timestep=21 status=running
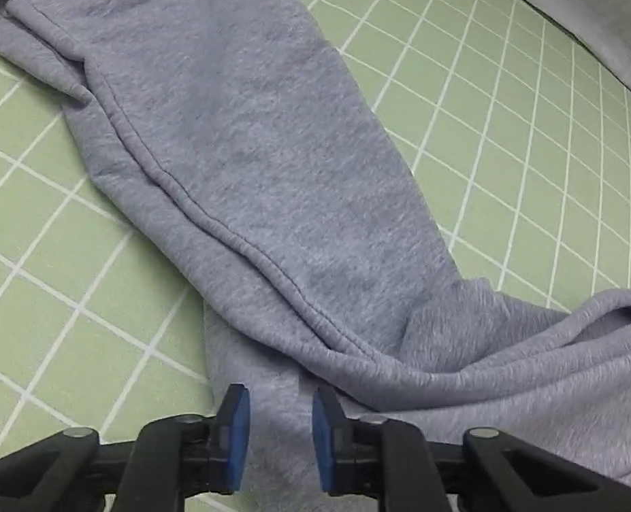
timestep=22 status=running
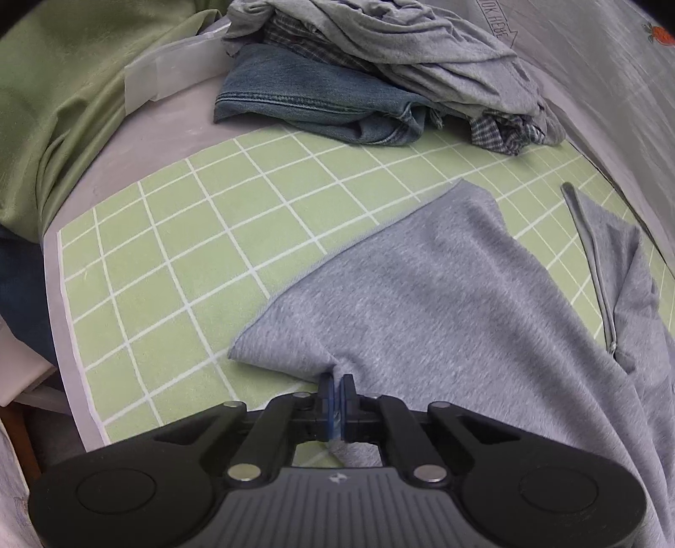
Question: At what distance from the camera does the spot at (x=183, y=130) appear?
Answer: The camera is 243 mm from the spot at (x=183, y=130).

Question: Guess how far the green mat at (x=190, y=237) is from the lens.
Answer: It's roughly 195 mm from the lens.

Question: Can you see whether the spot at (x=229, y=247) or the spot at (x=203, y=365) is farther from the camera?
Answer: The spot at (x=229, y=247) is deeper.

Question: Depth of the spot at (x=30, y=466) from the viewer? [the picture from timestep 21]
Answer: 74 mm from the camera.

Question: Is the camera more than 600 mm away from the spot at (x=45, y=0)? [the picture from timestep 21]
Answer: No.

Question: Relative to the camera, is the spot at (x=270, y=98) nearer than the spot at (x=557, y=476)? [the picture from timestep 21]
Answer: No.

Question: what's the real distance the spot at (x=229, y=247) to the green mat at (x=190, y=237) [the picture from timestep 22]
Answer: 31 mm or so.

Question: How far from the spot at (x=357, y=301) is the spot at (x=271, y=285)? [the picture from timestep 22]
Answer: Best guess: 53 mm.

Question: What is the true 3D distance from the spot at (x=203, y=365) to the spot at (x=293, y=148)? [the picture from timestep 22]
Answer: My estimate is 187 mm.

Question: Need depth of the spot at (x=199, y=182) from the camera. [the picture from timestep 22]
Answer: 216 mm or so.

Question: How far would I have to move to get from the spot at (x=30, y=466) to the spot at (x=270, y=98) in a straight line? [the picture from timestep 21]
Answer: 232 mm

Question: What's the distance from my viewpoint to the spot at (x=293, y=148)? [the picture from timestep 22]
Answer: It's about 240 mm away.

